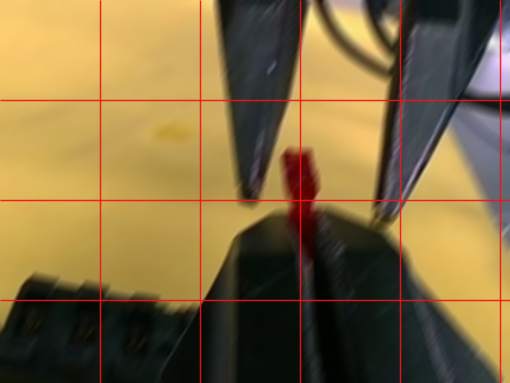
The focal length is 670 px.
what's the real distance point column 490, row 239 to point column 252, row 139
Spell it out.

twenty-three centimetres

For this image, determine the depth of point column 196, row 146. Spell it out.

thirty-two centimetres

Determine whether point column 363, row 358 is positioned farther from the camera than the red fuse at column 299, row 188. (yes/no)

no

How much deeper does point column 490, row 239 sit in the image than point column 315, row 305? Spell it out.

twenty-three centimetres

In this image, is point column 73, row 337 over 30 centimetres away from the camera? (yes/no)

no

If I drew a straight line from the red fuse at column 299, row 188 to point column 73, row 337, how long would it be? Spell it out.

eleven centimetres

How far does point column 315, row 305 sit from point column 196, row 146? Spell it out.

twenty-four centimetres

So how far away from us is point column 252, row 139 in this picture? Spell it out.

ten centimetres

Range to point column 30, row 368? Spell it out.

seventeen centimetres

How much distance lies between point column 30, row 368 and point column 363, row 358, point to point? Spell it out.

thirteen centimetres

